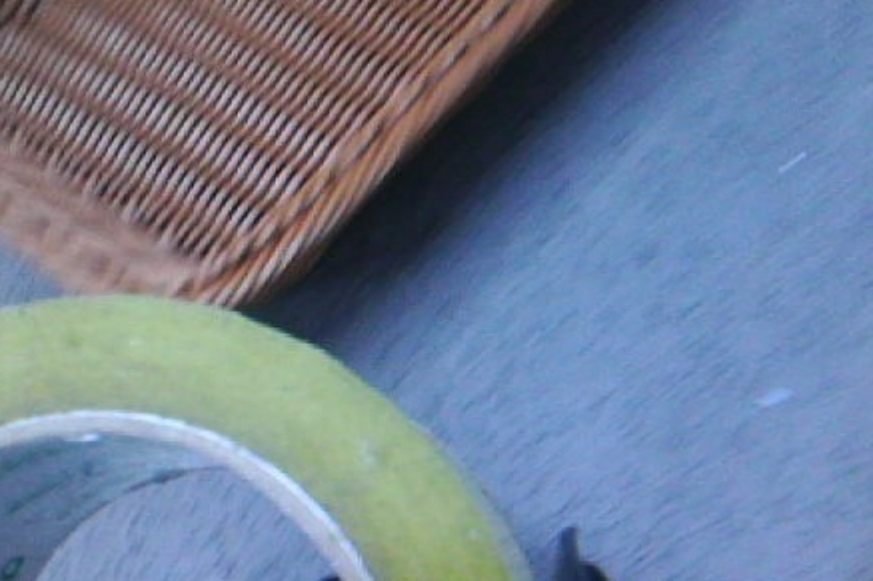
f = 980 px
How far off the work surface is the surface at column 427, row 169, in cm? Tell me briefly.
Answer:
Its height is 0.0 centimeters.
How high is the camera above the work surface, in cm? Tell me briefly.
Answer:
The camera is at 28.9 centimeters.
